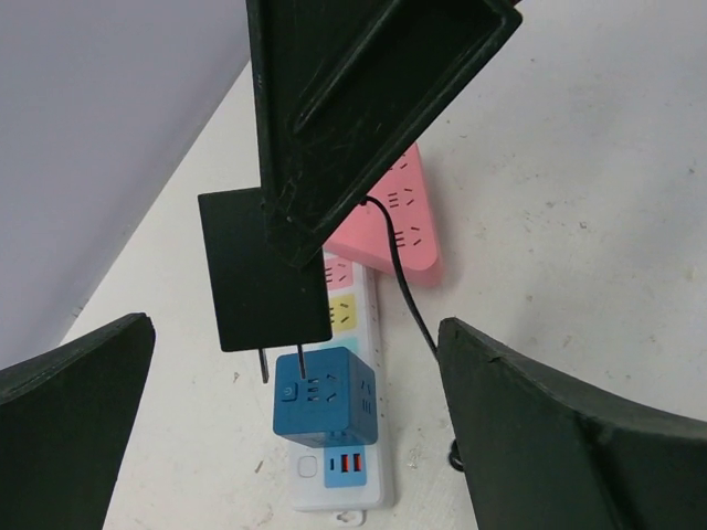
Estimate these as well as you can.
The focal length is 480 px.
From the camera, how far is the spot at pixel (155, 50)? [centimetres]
Approx. 63.5cm
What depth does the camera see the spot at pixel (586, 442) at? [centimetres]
Approx. 7.3cm
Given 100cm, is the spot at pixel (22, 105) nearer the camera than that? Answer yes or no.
Yes
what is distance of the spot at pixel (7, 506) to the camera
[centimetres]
Approx. 7.4cm
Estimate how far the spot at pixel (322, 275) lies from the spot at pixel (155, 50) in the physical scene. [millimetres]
Approx. 638mm
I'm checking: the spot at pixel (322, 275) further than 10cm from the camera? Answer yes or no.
Yes
